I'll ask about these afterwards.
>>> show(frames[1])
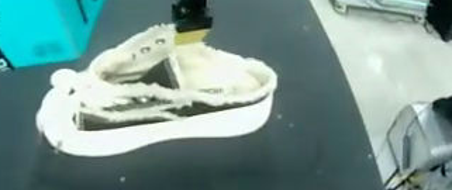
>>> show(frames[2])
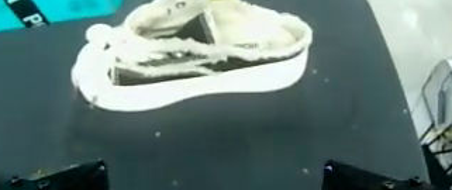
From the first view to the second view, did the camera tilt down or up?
down
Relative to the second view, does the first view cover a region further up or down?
up
